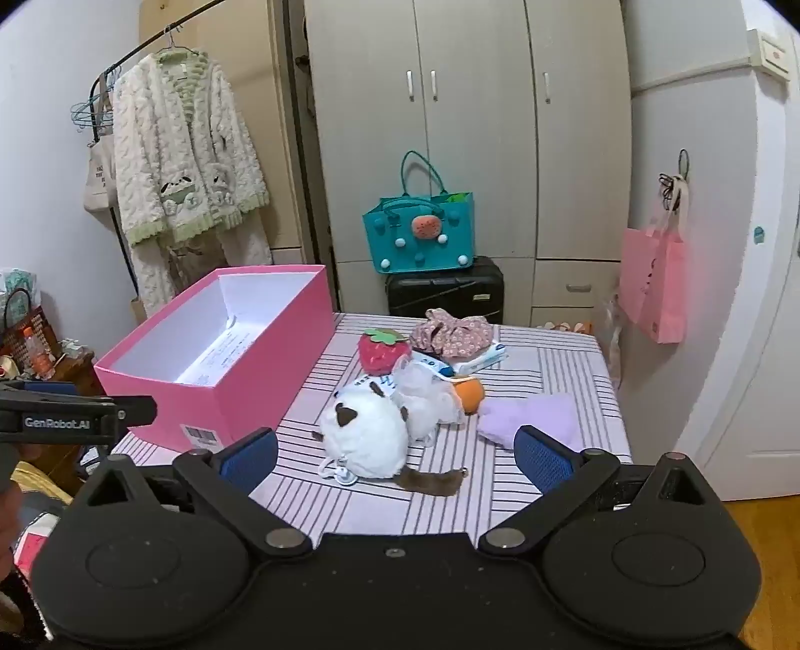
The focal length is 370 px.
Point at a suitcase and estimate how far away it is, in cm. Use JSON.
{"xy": [465, 292], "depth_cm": 106.1}
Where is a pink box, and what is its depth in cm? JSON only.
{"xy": [193, 344], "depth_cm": 51.6}
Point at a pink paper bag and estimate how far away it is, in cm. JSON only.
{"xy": [654, 253], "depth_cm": 79.7}
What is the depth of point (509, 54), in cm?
84.3
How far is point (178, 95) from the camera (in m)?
0.808
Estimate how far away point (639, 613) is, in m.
0.031
